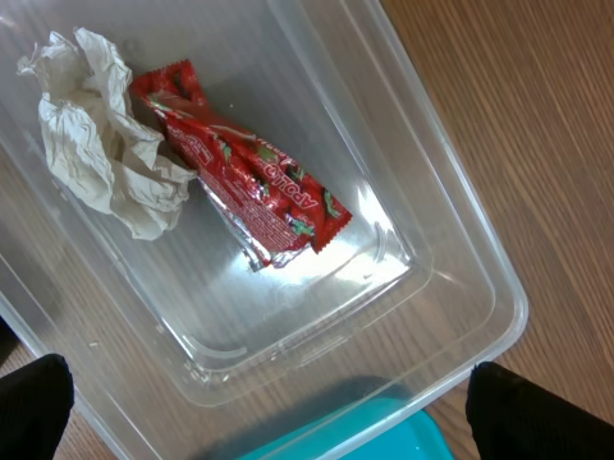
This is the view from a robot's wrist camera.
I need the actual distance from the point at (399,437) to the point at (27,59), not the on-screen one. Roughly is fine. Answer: I get 352 mm.
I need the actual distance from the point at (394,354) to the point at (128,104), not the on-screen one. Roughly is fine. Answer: I get 237 mm.
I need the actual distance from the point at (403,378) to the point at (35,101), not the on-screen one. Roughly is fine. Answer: I get 306 mm.
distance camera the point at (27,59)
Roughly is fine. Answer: Somewhere near 229 mm.
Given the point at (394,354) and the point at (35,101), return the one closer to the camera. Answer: It looks like the point at (35,101) is nearer.
